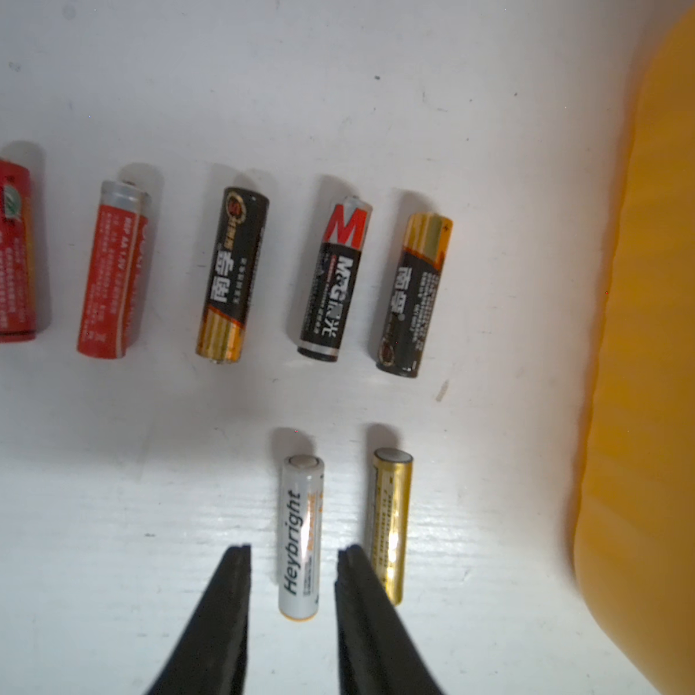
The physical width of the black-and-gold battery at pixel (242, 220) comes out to 0.5 inches.
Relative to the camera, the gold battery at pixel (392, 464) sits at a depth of 5.0 inches.
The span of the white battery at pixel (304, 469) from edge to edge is 0.5 inches.
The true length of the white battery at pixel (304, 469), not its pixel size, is 2.0 inches.
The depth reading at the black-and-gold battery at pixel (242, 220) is 4.5 inches.
